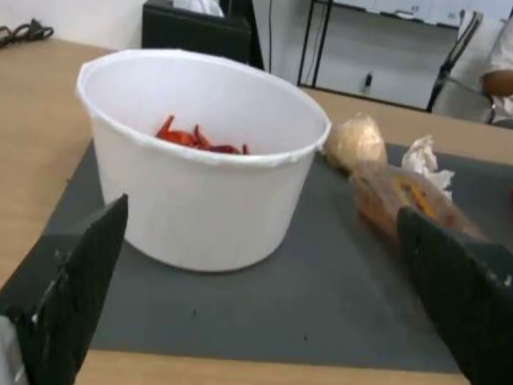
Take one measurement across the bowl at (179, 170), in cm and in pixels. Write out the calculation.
True size ~ 21.1 cm
Edges: (149, 256), (219, 58)
Size in the image = sqrt((219 - 149)**2 + (256 - 58)**2) = 210 px
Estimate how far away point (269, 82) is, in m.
0.39
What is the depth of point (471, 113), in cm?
200.3
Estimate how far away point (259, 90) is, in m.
0.40
